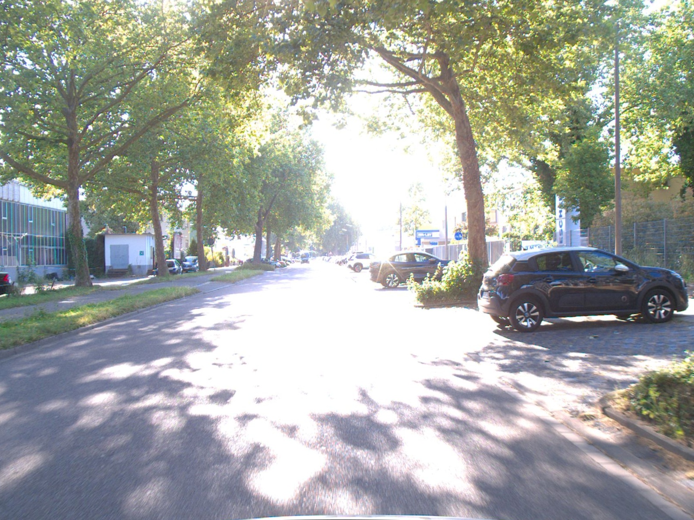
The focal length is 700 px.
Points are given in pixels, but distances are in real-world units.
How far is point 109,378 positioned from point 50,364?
2.11 metres

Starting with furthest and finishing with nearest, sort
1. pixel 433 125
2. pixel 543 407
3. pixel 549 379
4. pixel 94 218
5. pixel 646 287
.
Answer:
pixel 94 218 → pixel 433 125 → pixel 646 287 → pixel 549 379 → pixel 543 407

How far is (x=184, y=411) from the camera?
6568mm

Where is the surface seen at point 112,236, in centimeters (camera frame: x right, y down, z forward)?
(-2257, -214, 6713)

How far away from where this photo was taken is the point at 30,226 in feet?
195

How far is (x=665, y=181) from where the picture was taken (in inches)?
2028

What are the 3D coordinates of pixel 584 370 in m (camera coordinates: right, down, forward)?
(2.96, 1.31, 8.79)

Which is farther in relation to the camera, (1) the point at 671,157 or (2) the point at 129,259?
(2) the point at 129,259

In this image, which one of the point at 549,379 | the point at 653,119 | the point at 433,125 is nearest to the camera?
the point at 549,379

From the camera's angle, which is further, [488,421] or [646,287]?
[646,287]

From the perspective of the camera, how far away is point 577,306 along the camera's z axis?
43.3 ft

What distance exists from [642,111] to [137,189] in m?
31.6

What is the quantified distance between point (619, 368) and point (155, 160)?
34.8m

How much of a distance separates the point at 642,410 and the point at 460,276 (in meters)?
14.2

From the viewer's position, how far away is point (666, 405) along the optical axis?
5.87 metres

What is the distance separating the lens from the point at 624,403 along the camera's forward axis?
21.4ft

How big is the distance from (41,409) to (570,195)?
32.6 m

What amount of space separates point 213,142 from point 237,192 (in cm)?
1458

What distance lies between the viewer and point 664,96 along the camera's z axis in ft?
136

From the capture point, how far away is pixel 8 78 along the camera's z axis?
1941 centimetres

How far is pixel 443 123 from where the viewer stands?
25622 millimetres

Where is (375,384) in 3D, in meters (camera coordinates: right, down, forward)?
(0.32, 1.36, 8.02)

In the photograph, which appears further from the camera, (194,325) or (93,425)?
(194,325)
